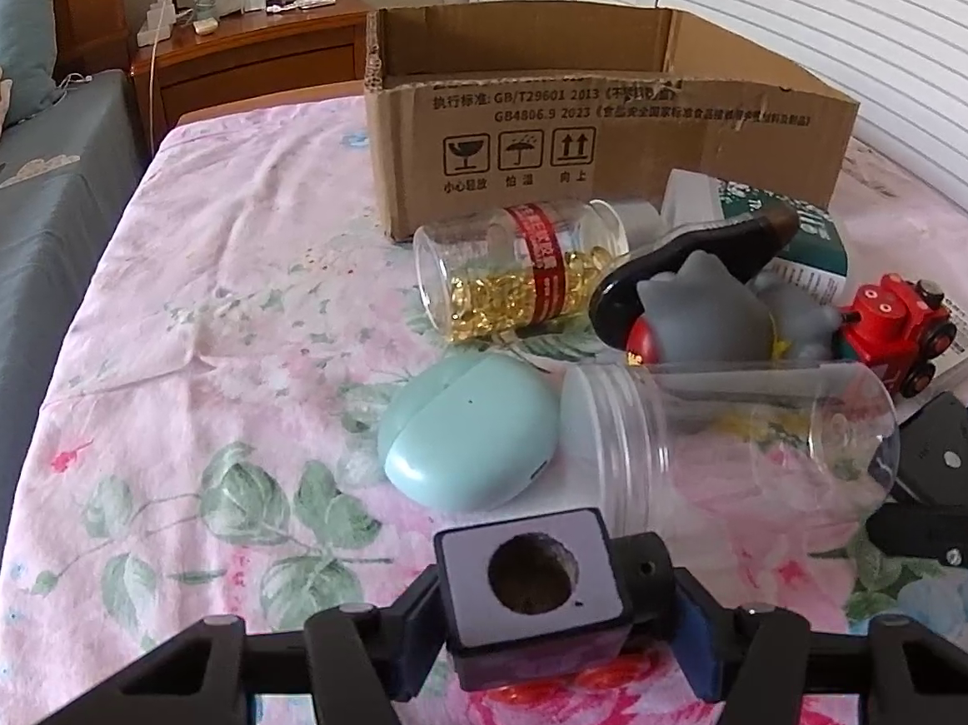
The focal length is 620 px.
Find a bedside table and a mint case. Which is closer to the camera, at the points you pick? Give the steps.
Bedside table: at (251, 39), depth ≈ 82.8 cm
Mint case: at (471, 430), depth ≈ 17.4 cm
Compare the depths: 17.4 < 82.8
Answer: mint case
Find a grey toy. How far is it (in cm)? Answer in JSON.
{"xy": [701, 305], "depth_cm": 18.3}
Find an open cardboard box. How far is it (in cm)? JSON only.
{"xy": [609, 131], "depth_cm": 25.5}
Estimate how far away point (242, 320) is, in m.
0.229
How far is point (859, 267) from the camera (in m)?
0.297
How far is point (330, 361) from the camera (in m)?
0.219
